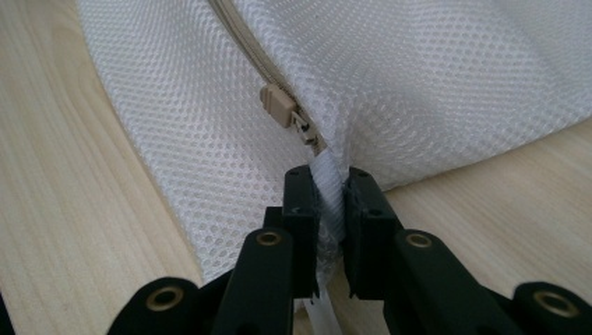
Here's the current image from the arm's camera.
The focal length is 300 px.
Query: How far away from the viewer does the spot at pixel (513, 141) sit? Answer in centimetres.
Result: 10 centimetres
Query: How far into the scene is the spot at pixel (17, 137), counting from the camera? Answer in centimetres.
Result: 14 centimetres
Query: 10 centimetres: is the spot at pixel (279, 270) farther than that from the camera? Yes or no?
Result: No
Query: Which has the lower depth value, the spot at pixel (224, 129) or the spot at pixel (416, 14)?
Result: The spot at pixel (224, 129)
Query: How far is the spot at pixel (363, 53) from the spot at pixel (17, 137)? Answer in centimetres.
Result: 16 centimetres
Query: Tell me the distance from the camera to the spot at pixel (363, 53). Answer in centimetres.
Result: 12 centimetres
